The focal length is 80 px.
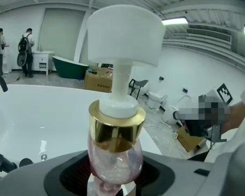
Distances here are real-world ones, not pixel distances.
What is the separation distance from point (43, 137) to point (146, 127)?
6.061ft

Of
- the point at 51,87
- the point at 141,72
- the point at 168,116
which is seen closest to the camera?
the point at 51,87

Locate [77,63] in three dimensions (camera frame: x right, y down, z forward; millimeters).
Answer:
(-1512, -1259, 2439)

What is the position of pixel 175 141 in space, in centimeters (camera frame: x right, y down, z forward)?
(139.6, 101.8, 170.4)

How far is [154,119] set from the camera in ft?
7.237

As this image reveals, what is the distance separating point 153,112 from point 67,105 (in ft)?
8.284

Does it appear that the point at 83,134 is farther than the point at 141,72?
No

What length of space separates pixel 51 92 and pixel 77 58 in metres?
2.875

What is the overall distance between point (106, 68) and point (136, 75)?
2.219 meters

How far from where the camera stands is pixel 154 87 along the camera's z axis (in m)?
3.700

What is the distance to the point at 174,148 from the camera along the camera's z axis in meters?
1.436

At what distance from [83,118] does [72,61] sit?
8.395 feet

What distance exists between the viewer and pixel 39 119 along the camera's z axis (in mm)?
526

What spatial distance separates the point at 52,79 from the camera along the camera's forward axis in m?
1.928

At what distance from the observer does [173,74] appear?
3.000 m

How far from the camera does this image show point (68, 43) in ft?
7.757

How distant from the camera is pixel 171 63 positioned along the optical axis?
10.176ft

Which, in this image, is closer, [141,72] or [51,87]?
[51,87]

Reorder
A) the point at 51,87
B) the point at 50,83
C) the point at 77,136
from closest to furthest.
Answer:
the point at 51,87, the point at 77,136, the point at 50,83

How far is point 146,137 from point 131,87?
86.40 inches

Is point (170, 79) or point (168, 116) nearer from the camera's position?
point (168, 116)

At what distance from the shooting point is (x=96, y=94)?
808mm

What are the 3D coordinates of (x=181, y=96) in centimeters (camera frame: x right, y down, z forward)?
(211.3, -10.8, 266.5)
